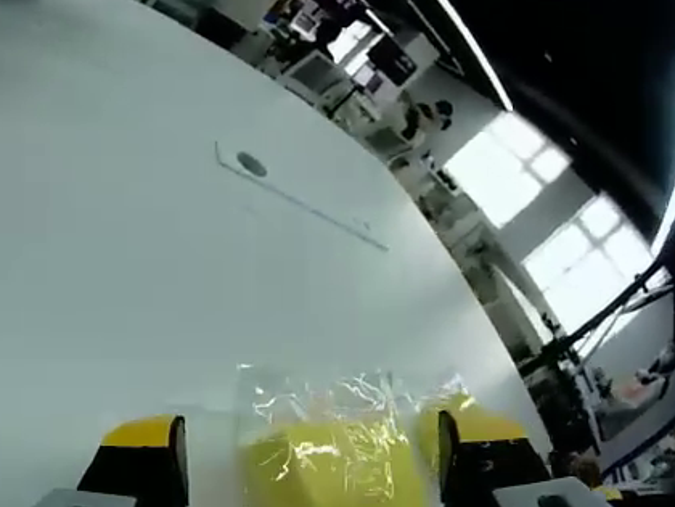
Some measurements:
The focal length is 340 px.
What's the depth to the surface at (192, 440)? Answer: About 0.128 metres.
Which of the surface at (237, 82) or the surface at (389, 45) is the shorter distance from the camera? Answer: The surface at (237, 82).
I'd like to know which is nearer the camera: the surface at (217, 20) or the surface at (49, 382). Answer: The surface at (49, 382).
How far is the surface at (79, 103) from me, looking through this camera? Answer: About 0.208 metres.
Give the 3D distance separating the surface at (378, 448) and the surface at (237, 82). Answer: About 0.639 metres.
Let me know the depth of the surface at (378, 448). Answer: About 0.156 metres.
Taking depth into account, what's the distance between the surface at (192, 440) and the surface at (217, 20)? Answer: About 2.746 metres.
